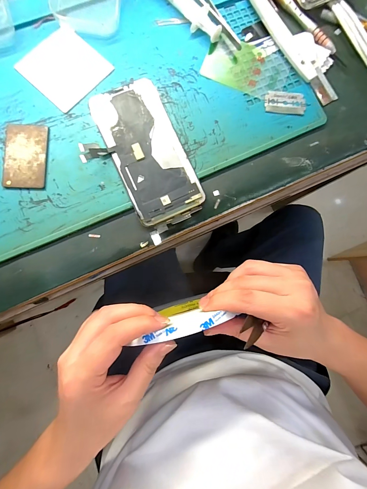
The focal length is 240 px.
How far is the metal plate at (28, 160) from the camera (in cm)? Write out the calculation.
Opposite edges: (25, 124), (25, 189)
True size ~ 5.9 cm
Apparent size = 189 - 124 = 65 px
Depth = focal length * true size / apparent size = 240 * 5.9 / 65 = 21.8 cm
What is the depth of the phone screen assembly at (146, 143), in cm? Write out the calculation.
Opposite edges: (117, 90), (179, 220)
True size ~ 13.8 cm
Apparent size = sqrt((179 - 117)**2 + (220 - 90)**2) = 144 px
Depth = focal length * true size / apparent size = 240 * 13.8 / 144 = 23.0 cm
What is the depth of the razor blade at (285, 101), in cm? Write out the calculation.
Opposite edges: (264, 100), (306, 104)
True size ~ 4.3 cm
Apparent size = sqrt((306 - 264)**2 + (104 - 100)**2) = 42 px
Depth = focal length * true size / apparent size = 240 * 4.3 / 42 = 24.6 cm
